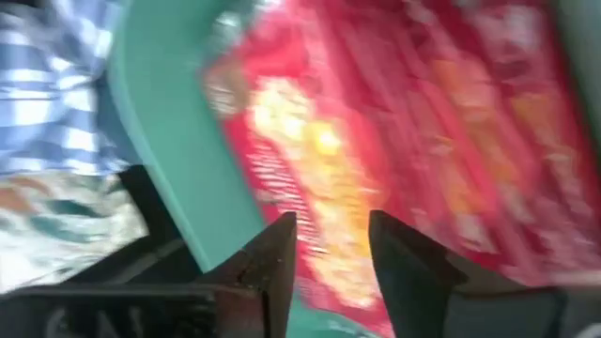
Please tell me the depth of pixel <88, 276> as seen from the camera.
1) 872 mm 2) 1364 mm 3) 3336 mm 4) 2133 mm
2
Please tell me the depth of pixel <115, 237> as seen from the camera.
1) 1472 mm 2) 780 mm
1
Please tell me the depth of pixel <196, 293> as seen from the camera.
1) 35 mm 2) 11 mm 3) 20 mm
1
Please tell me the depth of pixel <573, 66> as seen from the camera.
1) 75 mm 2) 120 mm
2
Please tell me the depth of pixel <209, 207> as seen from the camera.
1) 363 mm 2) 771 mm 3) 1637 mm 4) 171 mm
4
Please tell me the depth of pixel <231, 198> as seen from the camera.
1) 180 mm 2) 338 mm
1
